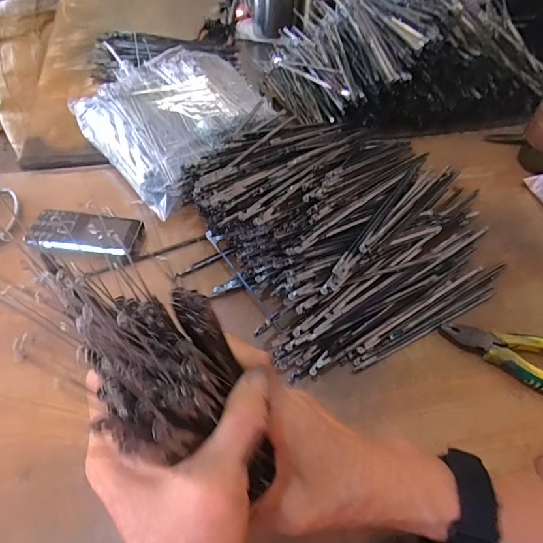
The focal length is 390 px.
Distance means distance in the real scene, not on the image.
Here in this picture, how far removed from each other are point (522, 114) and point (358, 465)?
2.003ft

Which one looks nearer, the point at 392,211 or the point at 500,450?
the point at 500,450

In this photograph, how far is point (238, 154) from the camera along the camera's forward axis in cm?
40.5

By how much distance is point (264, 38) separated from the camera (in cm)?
72.5

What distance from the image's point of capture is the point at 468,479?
0.827 ft

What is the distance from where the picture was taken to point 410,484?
23.6 centimetres

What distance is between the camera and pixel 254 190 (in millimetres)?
379

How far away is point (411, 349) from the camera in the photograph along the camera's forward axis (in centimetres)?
38.6

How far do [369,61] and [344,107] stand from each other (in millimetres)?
76

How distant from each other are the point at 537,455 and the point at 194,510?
1.044 feet

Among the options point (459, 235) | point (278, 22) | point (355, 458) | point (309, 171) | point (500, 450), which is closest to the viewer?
point (355, 458)

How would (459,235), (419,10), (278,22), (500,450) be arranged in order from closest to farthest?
(500,450)
(459,235)
(419,10)
(278,22)

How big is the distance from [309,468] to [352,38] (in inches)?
22.94

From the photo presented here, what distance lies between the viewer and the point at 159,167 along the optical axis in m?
0.45

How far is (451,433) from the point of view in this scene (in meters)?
0.34

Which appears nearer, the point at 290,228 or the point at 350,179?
the point at 290,228

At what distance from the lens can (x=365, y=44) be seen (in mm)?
556

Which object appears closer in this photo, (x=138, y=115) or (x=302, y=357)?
(x=302, y=357)

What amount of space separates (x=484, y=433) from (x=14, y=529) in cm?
38.4

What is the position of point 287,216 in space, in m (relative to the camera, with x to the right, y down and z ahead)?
(0.015, -0.053, 0.375)

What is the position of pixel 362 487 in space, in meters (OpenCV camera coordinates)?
(0.053, 0.127, 0.230)

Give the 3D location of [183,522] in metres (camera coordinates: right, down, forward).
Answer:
(-0.036, 0.104, 0.162)

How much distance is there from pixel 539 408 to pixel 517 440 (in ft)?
0.13
